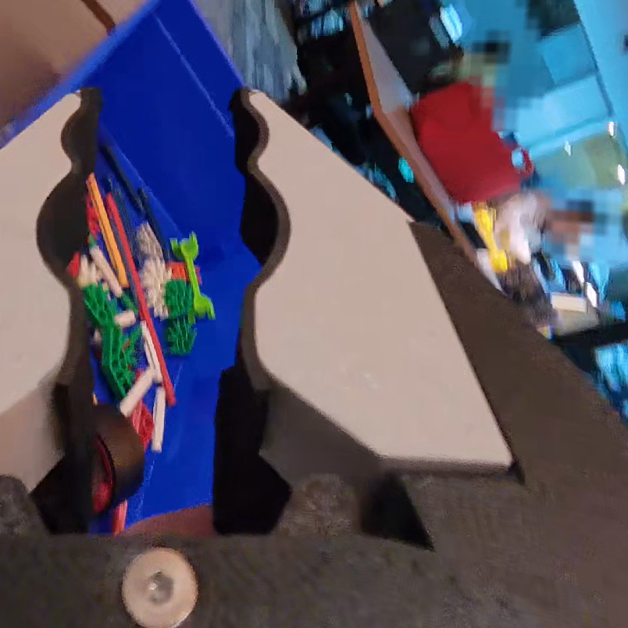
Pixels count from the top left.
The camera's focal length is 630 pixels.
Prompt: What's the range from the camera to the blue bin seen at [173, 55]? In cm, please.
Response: 36.0 cm

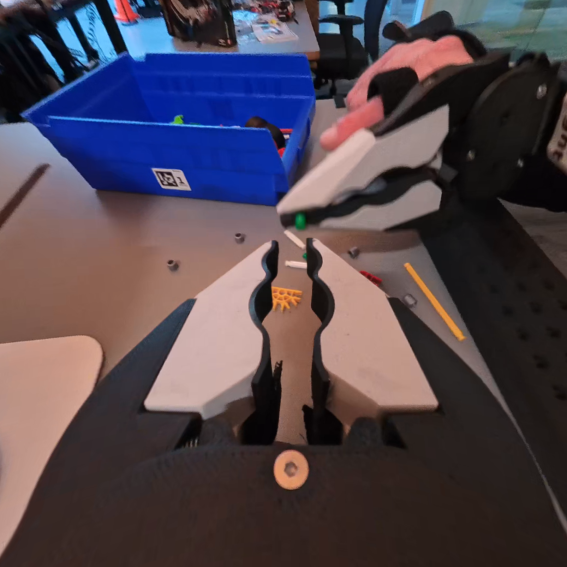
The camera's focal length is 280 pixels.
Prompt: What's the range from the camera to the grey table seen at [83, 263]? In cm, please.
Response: 31.9 cm

